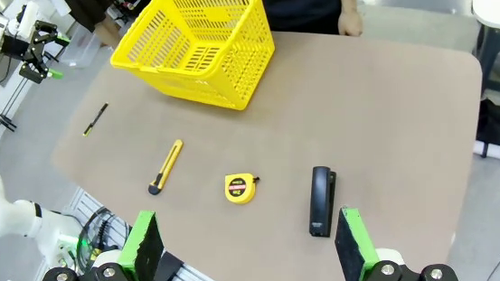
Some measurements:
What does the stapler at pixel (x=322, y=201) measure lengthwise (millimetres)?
Based on the photo, the length of the stapler at pixel (x=322, y=201) is estimated at 118mm.
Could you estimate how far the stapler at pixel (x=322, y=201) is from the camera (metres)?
The stapler at pixel (x=322, y=201) is at a depth of 0.514m.
